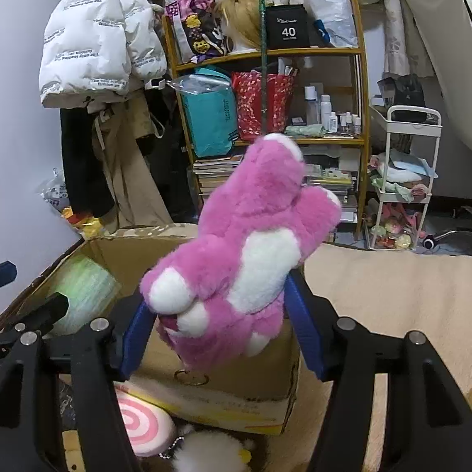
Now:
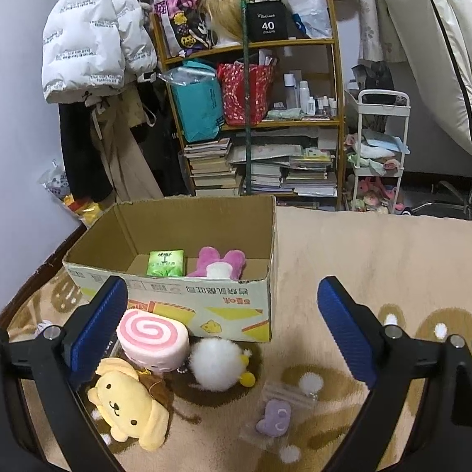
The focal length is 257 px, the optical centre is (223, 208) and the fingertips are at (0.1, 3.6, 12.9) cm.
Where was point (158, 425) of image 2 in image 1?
out of view
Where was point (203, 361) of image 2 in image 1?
[189, 460]
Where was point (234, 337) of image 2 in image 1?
[234, 429]
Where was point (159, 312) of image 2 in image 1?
[139, 396]
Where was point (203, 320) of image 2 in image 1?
[195, 414]
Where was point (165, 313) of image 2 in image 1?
[146, 398]
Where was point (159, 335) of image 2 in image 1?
[134, 425]
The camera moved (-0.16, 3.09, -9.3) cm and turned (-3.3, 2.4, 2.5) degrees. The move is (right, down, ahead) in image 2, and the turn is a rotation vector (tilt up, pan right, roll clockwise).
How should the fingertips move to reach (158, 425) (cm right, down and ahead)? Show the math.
Match in image 1: out of view, so can't triangulate
Depth by eye ~ 17.6 cm
Right of the camera ~ -6.2 cm
Down from the camera ~ 21.0 cm
From the fingertips = (right, down, depth) - fingertips = (-6.2, 21.0, 17.6) - (0.1, 3.6, 12.9) = (-6.3, 17.4, 4.7) cm
Is that point where the fingertips would close? no
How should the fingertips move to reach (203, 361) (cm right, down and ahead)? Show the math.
Match in image 1: (189, 460)
Lens distortion: too large to triangulate
Depth by eye ~ 22.0 cm
Right of the camera ~ -2.0 cm
Down from the camera ~ 15.1 cm
From the fingertips = (right, down, depth) - fingertips = (-2.0, 15.1, 22.0) - (0.1, 3.6, 12.9) = (-2.1, 11.5, 9.1) cm
Is that point where the fingertips would close? no
